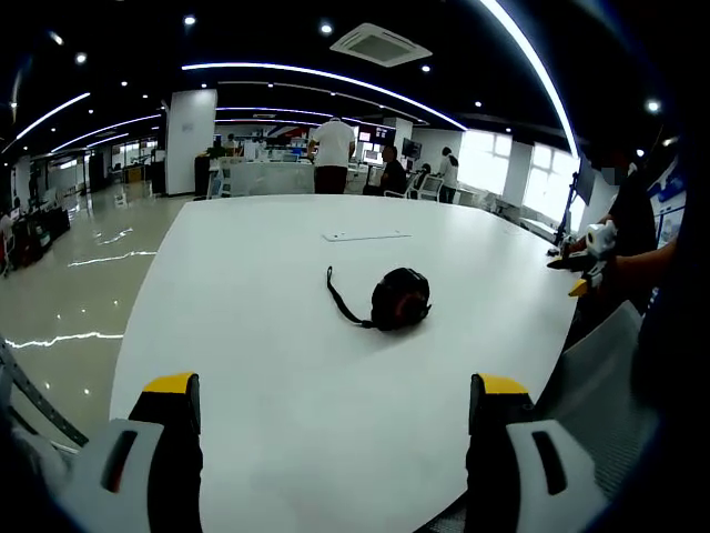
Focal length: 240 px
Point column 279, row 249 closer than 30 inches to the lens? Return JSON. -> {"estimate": true}
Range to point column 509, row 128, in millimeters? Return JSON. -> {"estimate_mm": 3700}
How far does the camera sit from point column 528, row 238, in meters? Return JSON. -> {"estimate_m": 1.23}
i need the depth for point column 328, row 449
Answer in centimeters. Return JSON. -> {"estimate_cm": 17}
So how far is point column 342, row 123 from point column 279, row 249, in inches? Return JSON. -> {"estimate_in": 106}
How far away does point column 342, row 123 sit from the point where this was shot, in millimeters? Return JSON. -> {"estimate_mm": 2552}
